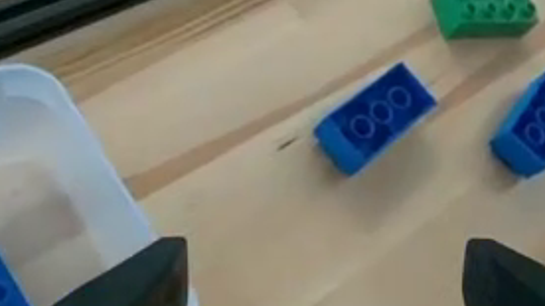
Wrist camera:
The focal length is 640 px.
(1) Moving the blue block at 364,125 horizontally to reach the blue brick at 526,143: right or left?
Solution: right
(2) I need the blue block at 364,125 at the green block at 482,8. Do I move it left or right in the picture?
Solution: right
(3) Based on the image, is the blue block at 364,125 more than 0.07 m across? Reply YES or NO.
Solution: NO.
